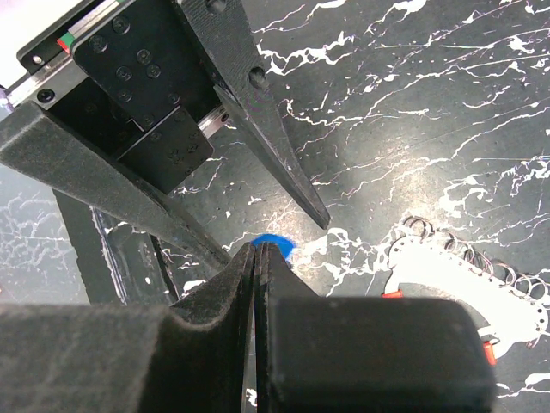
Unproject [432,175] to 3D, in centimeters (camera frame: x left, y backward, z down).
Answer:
(-15.1, -32.4, -3.3)

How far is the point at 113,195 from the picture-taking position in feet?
0.433

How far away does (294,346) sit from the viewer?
0.110 ft

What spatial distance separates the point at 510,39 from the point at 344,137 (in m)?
0.167

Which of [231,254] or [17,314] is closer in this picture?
[17,314]

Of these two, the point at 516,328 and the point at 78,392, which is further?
the point at 516,328

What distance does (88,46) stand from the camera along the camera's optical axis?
11.0 centimetres

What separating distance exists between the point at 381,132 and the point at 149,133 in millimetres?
246

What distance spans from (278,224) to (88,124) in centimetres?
25.0

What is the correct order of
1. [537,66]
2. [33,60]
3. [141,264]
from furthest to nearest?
[141,264]
[537,66]
[33,60]

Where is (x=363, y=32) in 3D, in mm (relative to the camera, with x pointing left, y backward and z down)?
(-86, -331, -175)

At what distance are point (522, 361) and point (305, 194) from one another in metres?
0.306

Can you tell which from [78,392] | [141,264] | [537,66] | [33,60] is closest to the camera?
[78,392]

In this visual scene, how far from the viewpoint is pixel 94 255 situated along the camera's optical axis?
1.424ft

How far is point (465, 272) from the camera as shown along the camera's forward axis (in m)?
0.321

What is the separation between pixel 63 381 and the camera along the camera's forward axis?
0.100 feet

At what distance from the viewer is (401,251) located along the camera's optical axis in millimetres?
335

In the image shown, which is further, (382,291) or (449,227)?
(382,291)

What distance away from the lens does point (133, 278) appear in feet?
1.388

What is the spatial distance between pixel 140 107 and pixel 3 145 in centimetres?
5.2

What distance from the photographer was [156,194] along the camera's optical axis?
15.1 cm

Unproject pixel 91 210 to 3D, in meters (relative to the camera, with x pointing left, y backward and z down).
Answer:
(0.236, -0.431, 0.001)

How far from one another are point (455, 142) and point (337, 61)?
0.140 m
